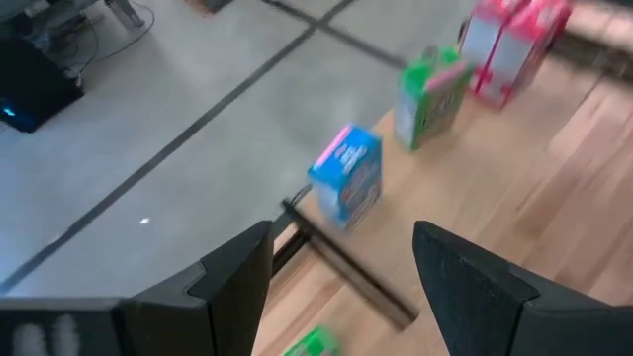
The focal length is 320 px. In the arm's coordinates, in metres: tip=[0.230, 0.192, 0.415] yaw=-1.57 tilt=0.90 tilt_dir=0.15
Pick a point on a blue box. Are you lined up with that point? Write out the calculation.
Blue box: at (346, 171)
Spot straight below the gripper: (384, 339)
Gap right in the image ≈ -0.015 m
Gap up in the image ≈ 0.125 m
Image right, in the arm's axes = (cos(yaw), sin(yaw)) = (cos(-1.57), sin(-1.57)) = (0.001, -1.000)
Image up, in the arm's axes = (-sin(yaw), cos(yaw)) = (1.000, 0.001)
Move = gap right × image right + gap up × image up = -0.015 × (0.001, -1.000) + 0.125 × (1.000, 0.001) = (0.125, 0.015) m
Goal = tip + move = (0.230, 0.192) + (0.125, 0.015) = (0.355, 0.207) m
Length of the move = √(0.125² + 0.015²) = 0.126 m
Lined up (within 0.02 m)? 0.126 ≥ 0.02, so no
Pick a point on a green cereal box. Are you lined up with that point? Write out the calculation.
Green cereal box: at (436, 78)
Spot straight below the gripper: (384, 339)
Gap right in the image ≈ 0.088 m
Gap up in the image ≈ 0.230 m
Image right, in the arm's axes = (cos(yaw), sin(yaw)) = (cos(-1.57), sin(-1.57)) = (0.001, -1.000)
Image up, in the arm's axes = (-sin(yaw), cos(yaw)) = (1.000, 0.001)
Move = gap right × image right + gap up × image up = 0.088 × (0.001, -1.000) + 0.230 × (1.000, 0.001) = (0.230, -0.088) m
Goal = tip + move = (0.230, 0.192) + (0.230, -0.088) = (0.460, 0.104) m
Length of the move = √(0.230² + (-0.088)²) = 0.246 m
Lined up (within 0.02 m)? 0.246 ≥ 0.02, so no
